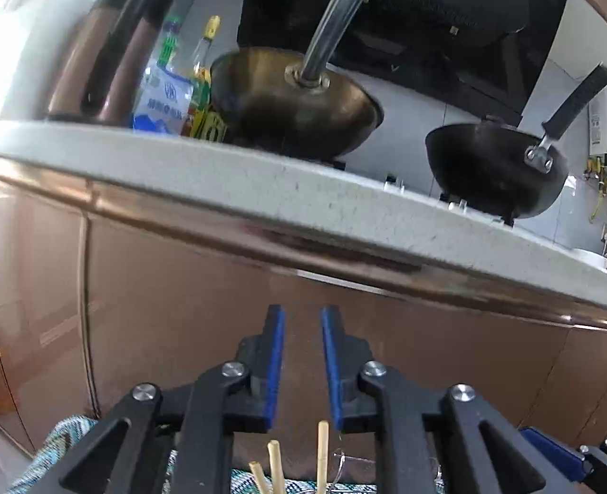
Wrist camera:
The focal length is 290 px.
- Please verify whether the lens is less than 24 in from pixel column 93, row 391.
- yes
- Pixel column 351, row 4: less than 20 in from camera?
- yes
- Find the depth of pixel column 312, row 243.
- 8.8 in from the camera.
- Which one is closer to the lens, pixel column 66, row 317 or pixel column 442, row 55, in this image?
- Pixel column 66, row 317.
- Find the distance between pixel column 66, row 317 and pixel column 541, row 143.
- I get 27.2 in.
- From where this photo was taken, how far away is pixel column 541, row 143?
- It's 12.7 in away.
- Roughly how far is pixel column 442, row 55 from pixel column 351, row 4 in the actual scene?
- About 23.4 in, straight-line.
- what depth is pixel column 292, row 20 at
- Maybe 24.1 in.
